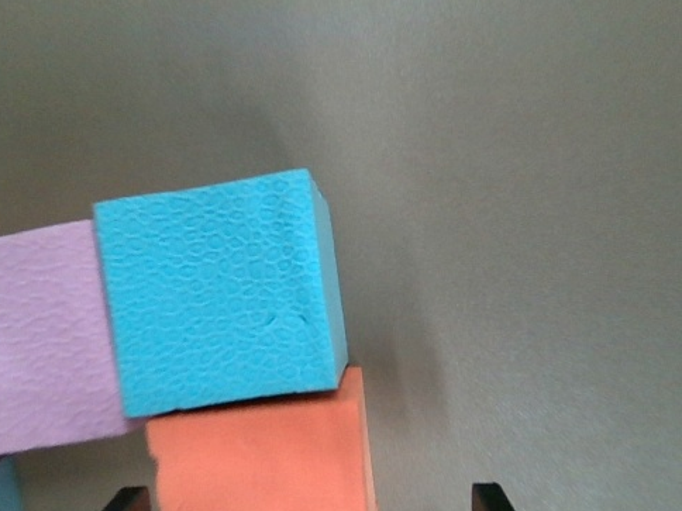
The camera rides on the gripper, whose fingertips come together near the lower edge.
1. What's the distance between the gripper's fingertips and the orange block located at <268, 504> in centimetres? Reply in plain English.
2.2 centimetres in a straight line.
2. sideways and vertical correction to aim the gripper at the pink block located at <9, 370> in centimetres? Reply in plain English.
Move the gripper 8.0 centimetres left and 4.1 centimetres up.
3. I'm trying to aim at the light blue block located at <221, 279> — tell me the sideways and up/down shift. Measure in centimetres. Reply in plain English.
Jog 2.3 centimetres left and 6.6 centimetres up.
